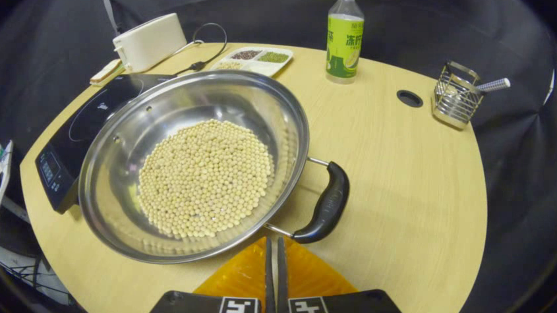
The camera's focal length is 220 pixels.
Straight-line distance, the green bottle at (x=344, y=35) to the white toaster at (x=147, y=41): 529 mm.
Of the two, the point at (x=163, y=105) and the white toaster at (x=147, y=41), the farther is the white toaster at (x=147, y=41).
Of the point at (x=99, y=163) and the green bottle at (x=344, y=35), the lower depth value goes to the point at (x=99, y=163).
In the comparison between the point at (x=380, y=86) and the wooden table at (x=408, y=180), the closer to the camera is the wooden table at (x=408, y=180).
